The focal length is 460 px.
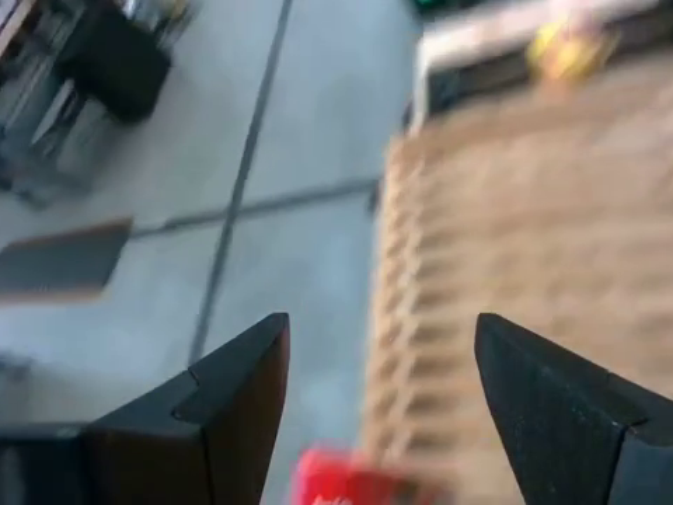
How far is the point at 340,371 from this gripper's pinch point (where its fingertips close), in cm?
135.0

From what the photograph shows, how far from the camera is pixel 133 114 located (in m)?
2.923

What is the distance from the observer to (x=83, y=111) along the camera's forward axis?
10.783 ft

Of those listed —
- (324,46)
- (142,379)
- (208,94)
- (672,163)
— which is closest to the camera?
(672,163)

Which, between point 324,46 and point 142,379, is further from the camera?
point 324,46

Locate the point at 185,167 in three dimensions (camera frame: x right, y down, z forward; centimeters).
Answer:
(-77.3, -43.6, 235.5)

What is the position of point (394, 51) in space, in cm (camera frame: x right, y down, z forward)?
(25.7, -88.3, 198.8)

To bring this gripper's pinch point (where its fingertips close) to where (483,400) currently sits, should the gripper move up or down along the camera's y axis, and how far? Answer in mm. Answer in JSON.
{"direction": "down", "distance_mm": 80}

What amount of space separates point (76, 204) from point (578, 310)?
3026mm

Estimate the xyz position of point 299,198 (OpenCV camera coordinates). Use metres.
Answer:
(-0.148, -0.217, 1.843)

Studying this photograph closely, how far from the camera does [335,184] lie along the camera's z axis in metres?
1.783

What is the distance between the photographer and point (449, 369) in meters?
0.323

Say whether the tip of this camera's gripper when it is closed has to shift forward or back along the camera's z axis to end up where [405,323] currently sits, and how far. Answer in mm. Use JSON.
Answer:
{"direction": "forward", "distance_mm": 246}

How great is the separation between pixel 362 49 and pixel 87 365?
188.4 cm

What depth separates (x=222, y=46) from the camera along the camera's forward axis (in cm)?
275.4

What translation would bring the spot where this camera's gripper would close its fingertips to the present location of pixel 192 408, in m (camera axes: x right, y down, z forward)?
(-0.033, 0.001, -0.047)

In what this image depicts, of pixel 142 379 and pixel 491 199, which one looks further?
pixel 142 379

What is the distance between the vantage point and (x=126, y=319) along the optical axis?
6.647 ft

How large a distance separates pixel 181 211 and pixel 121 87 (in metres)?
1.089

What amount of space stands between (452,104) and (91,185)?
2.701 m

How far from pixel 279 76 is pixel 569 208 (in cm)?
220.8

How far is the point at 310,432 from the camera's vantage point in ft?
4.494

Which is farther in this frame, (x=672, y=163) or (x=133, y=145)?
(x=133, y=145)

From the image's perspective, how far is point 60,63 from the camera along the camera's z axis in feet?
8.440

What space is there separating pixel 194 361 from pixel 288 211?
26.78 inches

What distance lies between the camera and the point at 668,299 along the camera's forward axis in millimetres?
275

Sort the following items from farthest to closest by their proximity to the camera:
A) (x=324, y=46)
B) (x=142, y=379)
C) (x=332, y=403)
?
(x=324, y=46) → (x=142, y=379) → (x=332, y=403)
